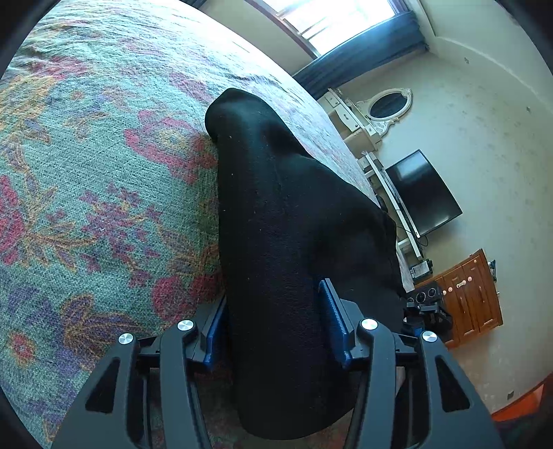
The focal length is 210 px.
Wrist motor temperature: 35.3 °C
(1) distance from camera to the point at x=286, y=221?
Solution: 12 cm.
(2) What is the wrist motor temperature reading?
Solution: 35.3 °C
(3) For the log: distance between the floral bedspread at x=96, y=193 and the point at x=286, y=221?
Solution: 11 cm.
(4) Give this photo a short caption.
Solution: Gripper at a dark cloth
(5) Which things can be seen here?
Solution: A black piece of fabric, a floral bed cover, gripper fingers, a dark TV, an oval mirror, a window and a wooden door or cabinet.
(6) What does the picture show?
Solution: A gripper reaches toward a bunched black cloth lying on a patterned bed in a room with pale walls.
